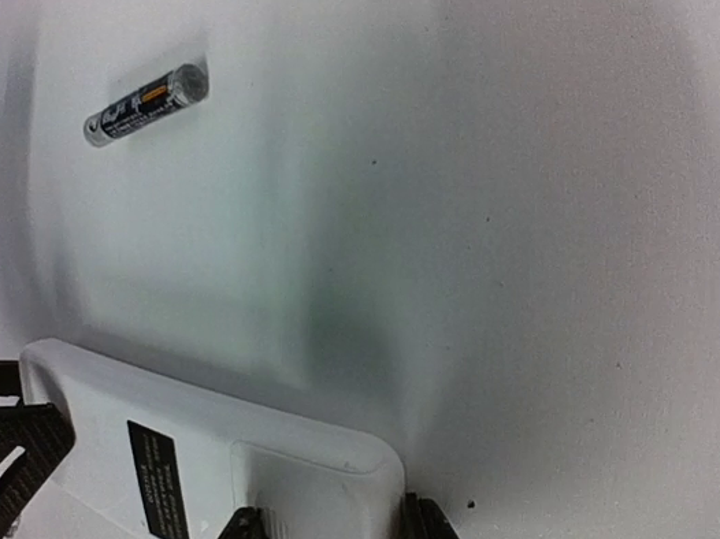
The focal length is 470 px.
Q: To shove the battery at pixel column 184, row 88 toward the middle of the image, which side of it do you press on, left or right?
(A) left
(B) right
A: (A) left
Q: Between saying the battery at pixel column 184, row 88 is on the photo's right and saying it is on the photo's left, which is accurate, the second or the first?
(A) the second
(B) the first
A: (A) the second
